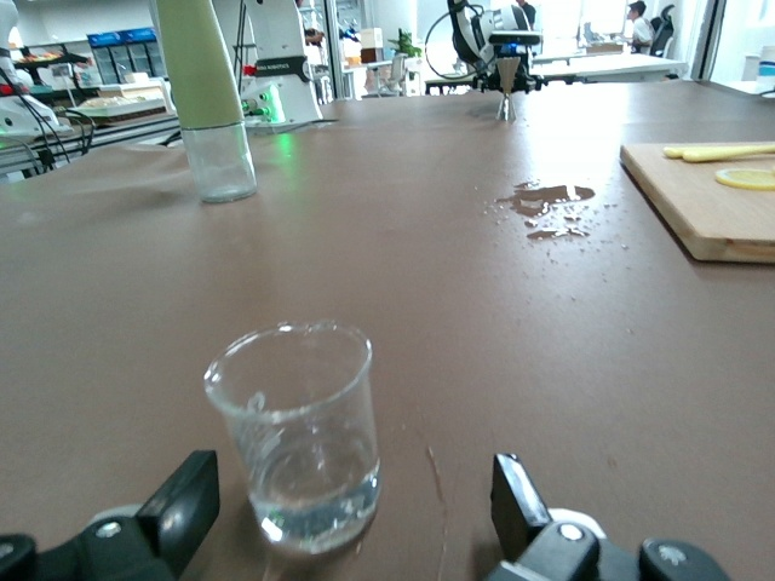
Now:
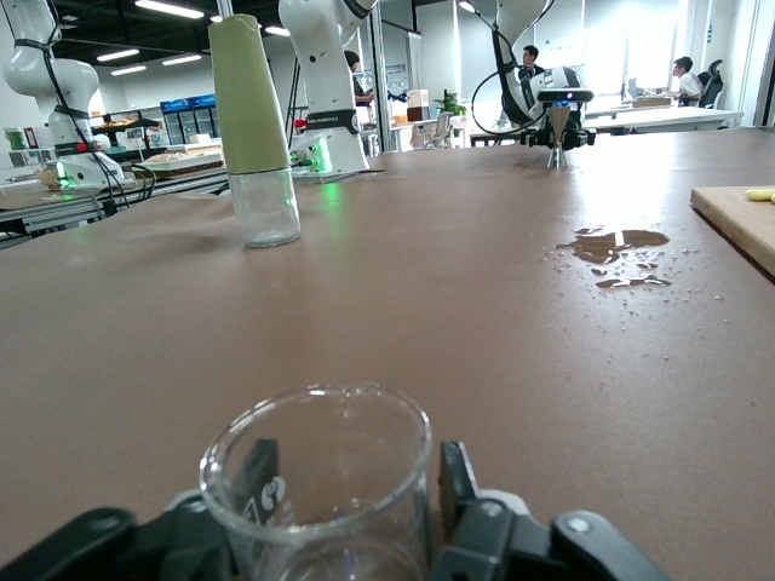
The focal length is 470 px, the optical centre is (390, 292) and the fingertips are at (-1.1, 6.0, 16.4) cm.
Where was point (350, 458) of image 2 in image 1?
[314, 380]
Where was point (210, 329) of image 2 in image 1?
[177, 283]
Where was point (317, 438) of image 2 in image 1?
[288, 365]
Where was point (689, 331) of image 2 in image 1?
[596, 275]
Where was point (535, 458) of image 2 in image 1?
[462, 379]
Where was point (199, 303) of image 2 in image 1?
[163, 258]
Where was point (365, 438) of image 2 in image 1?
[325, 364]
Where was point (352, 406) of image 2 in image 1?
[314, 338]
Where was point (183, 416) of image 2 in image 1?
[163, 363]
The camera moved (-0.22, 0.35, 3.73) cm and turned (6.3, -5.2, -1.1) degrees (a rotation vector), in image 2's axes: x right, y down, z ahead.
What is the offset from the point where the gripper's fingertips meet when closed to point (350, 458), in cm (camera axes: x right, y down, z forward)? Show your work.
Match in image 1: (314, 380)
Lens distortion: small, but there's too little parallax to triangulate reliably
Depth ≈ 14.8 cm
Right of the camera = (x - centre x) × depth / focal length = (350 - 390) × 14.8 / 470 = -1.3 cm
Down from the camera = (y - centre y) × depth / focal length = (458 - 292) × 14.8 / 470 = 5.2 cm
Offset = (right, down, depth) - fingertips = (-1.3, 5.2, 14.8) - (-1.1, 6.0, 16.4) = (-0.2, -0.8, -1.6) cm
If I closed now, would that point be between the fingertips? yes
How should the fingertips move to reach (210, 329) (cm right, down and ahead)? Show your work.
Match in image 1: (177, 283)
Lens distortion: small
Without the rotation = (177, 283) rotated by (-6.3, 5.2, 1.1) degrees = (226, 331)
Parallax in x = 226 - 210 = 16 px
Pixels from centre = 226 - 390 = -164 px
Depth = (focal length × move right - pixels from centre × move ahead) / parallax = (470 × (-0.22) - (-164) × 3.73) / 16 = (-103.4 - (-611.72)) / 16 = 508.32 / 16 = 31.8 cm
Right of the camera = (x - centre x) × depth / focal length = (210 - 390) × 31.8 / 470 = -12.2 cm
Down from the camera = (y - centre y) × depth / focal length = (329 - 292) × 31.8 / 470 = 2.5 cm
Offset = (right, down, depth) - fingertips = (-12.2, 2.5, 31.8) - (-1.1, 6.0, 16.4) = (-11.1, -3.5, 15.4) cm
If I closed now, would that point be between the fingertips? no
